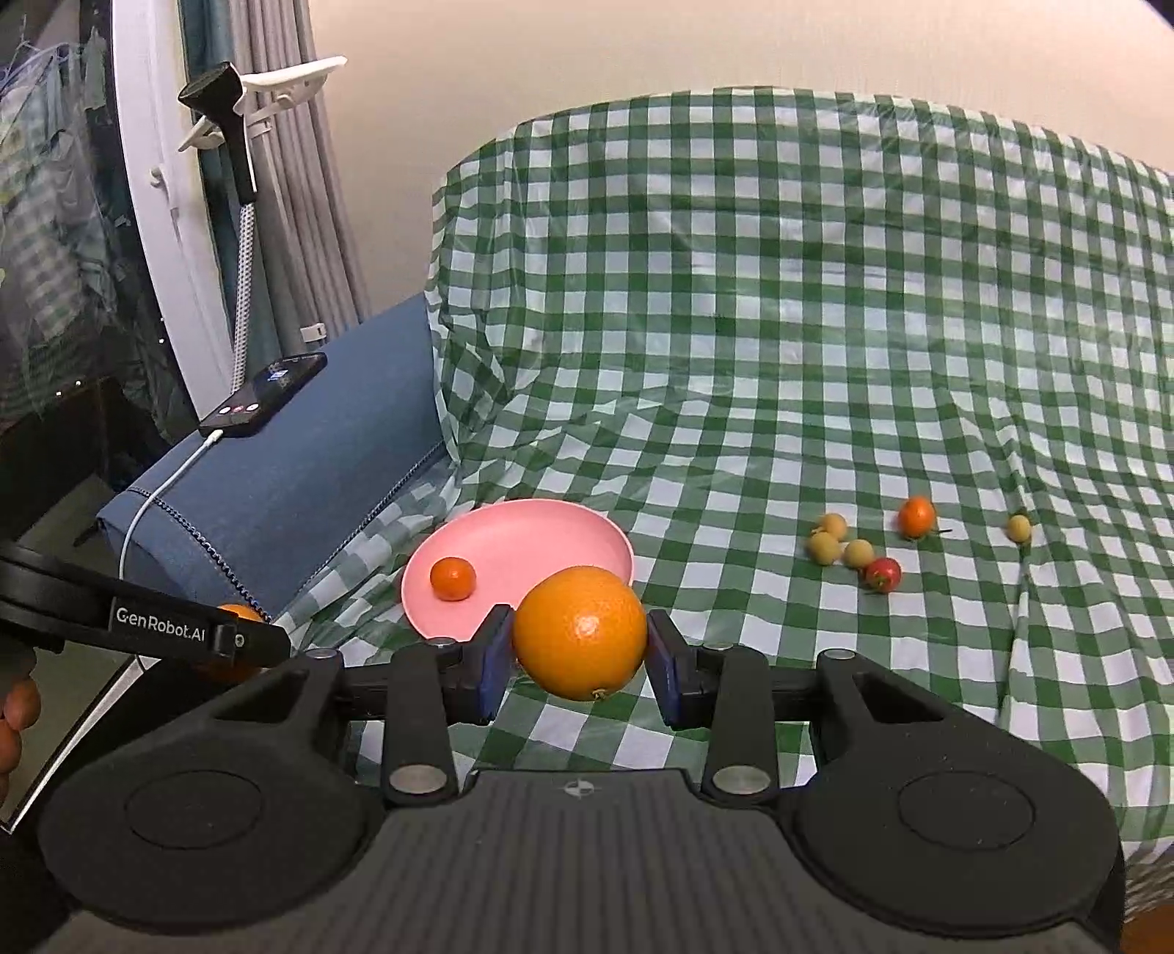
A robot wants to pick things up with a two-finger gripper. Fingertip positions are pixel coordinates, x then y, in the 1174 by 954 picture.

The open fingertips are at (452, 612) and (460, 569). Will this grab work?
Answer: Yes

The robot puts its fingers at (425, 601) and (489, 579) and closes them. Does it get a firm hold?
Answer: Yes

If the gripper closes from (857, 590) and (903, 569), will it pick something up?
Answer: Yes

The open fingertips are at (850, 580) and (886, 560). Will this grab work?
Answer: Yes

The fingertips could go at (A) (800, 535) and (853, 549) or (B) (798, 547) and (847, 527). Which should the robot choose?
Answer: B

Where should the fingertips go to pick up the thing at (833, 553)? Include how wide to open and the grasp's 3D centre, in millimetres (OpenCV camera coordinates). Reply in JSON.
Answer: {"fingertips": [[792, 550], [860, 534]], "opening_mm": 72, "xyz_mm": [224, 46, 463]}

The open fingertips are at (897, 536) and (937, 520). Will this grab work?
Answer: Yes

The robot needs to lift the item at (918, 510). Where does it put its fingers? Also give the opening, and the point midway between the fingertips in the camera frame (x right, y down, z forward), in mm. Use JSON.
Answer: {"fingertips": [[887, 516], [942, 533]], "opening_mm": 59, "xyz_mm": [320, 32, 457]}

